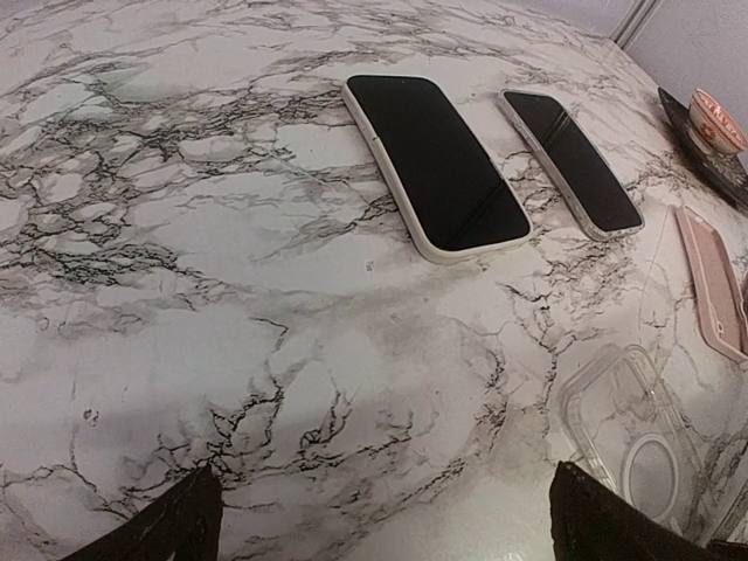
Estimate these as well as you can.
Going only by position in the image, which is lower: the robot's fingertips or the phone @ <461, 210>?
the robot's fingertips

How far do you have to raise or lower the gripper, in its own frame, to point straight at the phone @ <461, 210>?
1.5 inches up

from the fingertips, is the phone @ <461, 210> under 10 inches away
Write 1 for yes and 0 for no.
1

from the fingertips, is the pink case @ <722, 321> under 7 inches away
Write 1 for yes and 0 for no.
0

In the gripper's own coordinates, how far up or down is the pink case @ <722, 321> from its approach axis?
1.7 inches down

